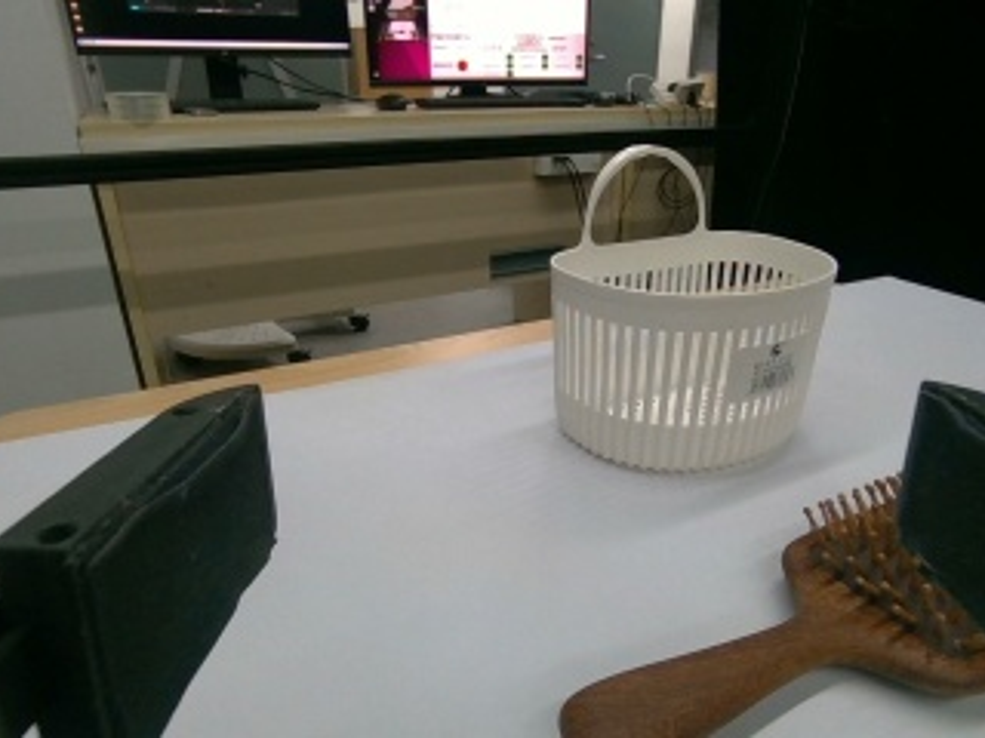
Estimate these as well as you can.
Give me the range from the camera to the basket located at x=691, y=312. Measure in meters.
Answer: ~0.310 meters
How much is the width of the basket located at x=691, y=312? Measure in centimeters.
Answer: ~14.3 centimeters
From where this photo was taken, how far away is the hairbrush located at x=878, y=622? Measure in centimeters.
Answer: ~22.9 centimeters
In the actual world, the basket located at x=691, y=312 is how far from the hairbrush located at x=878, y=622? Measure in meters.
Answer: ~0.146 meters
